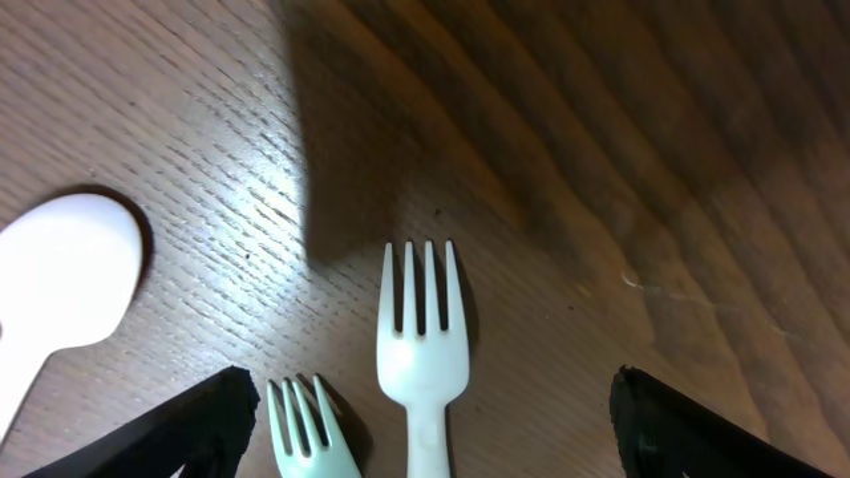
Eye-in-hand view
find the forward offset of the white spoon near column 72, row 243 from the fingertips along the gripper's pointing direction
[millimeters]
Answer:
Depth-wise, along the approach, the white spoon near column 72, row 243 lies in front of the fingers by 25 mm.
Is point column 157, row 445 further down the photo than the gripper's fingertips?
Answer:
Yep.
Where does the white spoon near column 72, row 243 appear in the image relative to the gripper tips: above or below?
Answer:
In the image, the white spoon near column 72, row 243 is above the gripper tips.
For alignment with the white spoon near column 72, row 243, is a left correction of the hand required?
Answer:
yep
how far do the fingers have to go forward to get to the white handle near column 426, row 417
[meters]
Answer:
The along-axis distance from the fingertips to the white handle near column 426, row 417 works out to 0.03 m.
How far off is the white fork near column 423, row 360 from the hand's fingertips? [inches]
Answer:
The white fork near column 423, row 360 lies roughly 1 in from the fingertips.
